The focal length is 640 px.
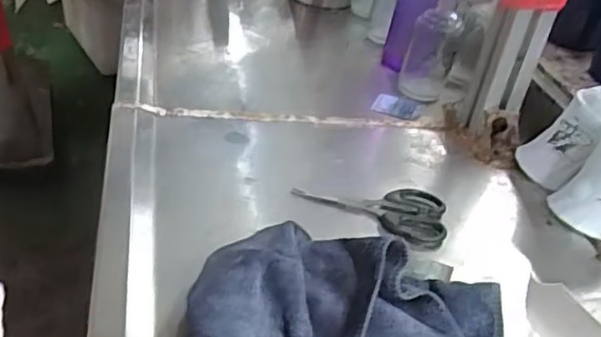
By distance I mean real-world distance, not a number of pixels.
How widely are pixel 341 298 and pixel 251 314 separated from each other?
66mm

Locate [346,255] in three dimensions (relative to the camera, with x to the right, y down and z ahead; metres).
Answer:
(0.030, 0.059, 0.440)

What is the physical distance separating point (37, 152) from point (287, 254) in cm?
123.9

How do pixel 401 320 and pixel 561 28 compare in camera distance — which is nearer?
pixel 401 320

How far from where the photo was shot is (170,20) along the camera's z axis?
3.011ft

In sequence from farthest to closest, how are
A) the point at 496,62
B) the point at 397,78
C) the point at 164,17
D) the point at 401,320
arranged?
the point at 164,17
the point at 397,78
the point at 496,62
the point at 401,320

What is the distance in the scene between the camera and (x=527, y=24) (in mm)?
657

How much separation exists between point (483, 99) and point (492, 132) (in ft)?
0.120

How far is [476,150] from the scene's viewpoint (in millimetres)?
711

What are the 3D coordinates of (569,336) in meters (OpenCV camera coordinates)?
(0.122, 0.077, 0.306)

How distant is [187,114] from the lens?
2.174 ft

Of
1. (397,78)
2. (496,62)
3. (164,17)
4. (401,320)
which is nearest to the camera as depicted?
(401,320)

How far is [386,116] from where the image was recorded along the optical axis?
741 millimetres

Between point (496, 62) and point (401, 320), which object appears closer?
point (401, 320)

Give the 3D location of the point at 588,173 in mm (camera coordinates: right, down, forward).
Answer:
(249, 5, 593)

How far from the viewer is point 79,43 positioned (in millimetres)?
2282

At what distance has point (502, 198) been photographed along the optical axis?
2.142ft

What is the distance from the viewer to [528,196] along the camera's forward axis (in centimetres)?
64.3

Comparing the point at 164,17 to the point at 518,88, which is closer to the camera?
the point at 518,88

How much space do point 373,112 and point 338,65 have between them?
11.6 cm

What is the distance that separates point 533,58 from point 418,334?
391 mm

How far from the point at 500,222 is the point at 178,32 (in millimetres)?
527

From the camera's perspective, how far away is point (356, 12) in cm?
98.7
